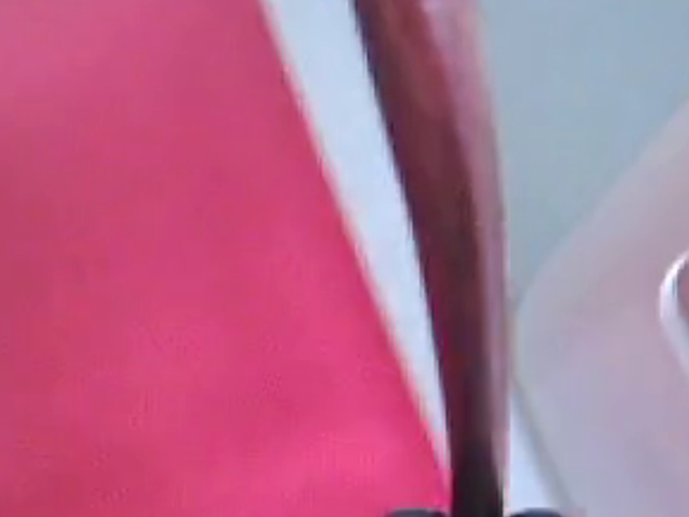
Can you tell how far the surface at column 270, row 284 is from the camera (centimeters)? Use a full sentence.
The surface at column 270, row 284 has a depth from the camera of 38.1 cm.
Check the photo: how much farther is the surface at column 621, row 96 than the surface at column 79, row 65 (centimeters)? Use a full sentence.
The front-to-back separation from the surface at column 79, row 65 back to the surface at column 621, row 96 is 9.2 cm.
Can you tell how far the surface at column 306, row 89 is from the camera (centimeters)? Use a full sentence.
The surface at column 306, row 89 has a depth from the camera of 43.4 cm.
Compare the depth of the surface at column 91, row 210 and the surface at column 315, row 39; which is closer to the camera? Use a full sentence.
Comparing how far the surface at column 91, row 210 and the surface at column 315, row 39 are from the camera, the nearer is the surface at column 91, row 210.
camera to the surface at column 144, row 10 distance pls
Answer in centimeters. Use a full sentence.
The surface at column 144, row 10 has a depth from the camera of 40.0 cm.
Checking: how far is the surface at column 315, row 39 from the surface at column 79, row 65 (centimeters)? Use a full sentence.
Measured point to point, the surface at column 315, row 39 and the surface at column 79, row 65 are 9.7 cm apart.
